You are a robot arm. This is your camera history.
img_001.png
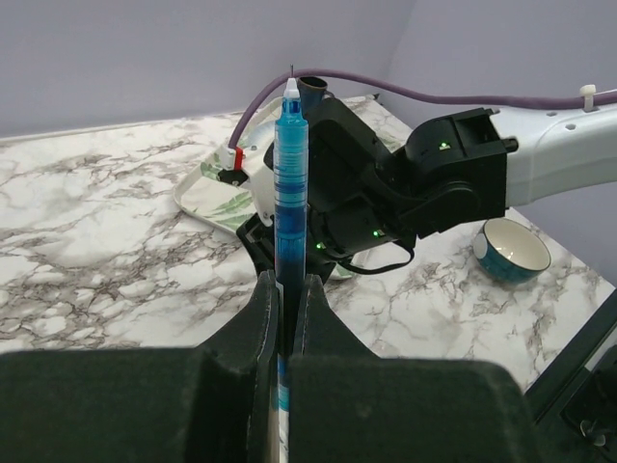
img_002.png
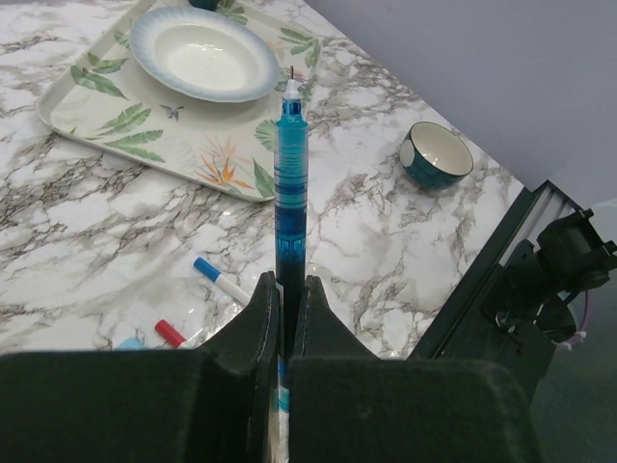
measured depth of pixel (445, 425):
0.030 m
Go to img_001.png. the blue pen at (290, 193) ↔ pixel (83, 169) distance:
0.583 m
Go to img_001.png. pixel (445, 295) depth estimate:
0.570 m
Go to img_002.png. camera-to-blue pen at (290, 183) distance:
0.106 m
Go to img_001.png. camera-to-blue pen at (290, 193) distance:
0.108 m
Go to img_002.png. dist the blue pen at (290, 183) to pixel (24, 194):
0.402 m
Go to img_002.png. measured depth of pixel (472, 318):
0.503 m
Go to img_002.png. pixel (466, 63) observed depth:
0.735 m
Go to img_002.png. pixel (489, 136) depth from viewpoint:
0.777 m
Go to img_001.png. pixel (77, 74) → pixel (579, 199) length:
0.923 m
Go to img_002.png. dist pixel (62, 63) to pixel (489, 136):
0.754 m
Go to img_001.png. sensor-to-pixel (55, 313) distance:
0.410 m
